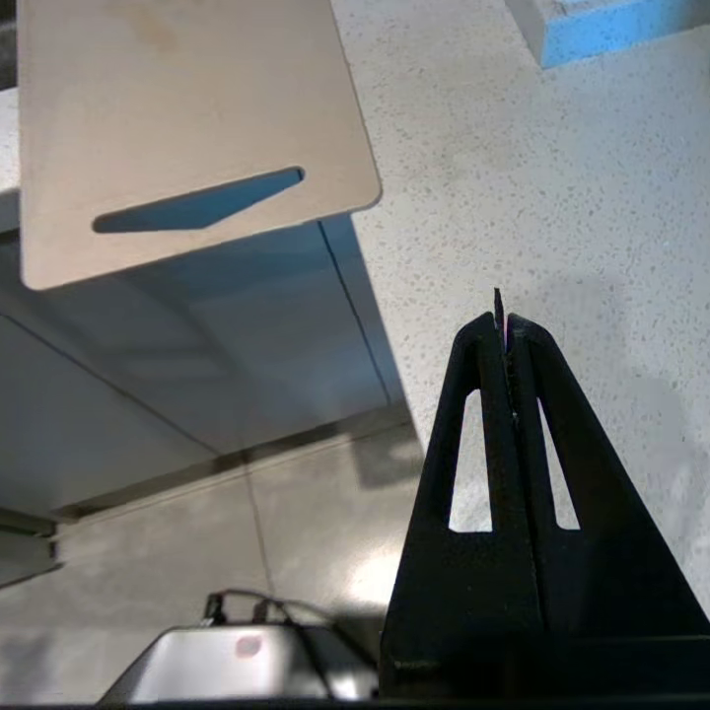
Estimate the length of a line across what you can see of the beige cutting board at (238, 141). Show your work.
Actual size ~ 26.5 cm
Endpoints: (21, 144), (367, 140)
Size in pixels = sqrt((367 - 21)**2 + (144 - 140)**2) = 346 px
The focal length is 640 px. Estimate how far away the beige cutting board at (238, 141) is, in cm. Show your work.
Depth = focal length * actual size / size in pixels = 640 * 26.5 / 346 = 49.0 cm
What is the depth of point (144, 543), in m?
1.180
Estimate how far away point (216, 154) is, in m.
0.466
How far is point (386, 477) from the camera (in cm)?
120.2
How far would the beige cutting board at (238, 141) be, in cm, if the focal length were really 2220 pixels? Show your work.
Depth = focal length * actual size / size in pixels = 2220 * 26.5 / 346 = 170.0 cm
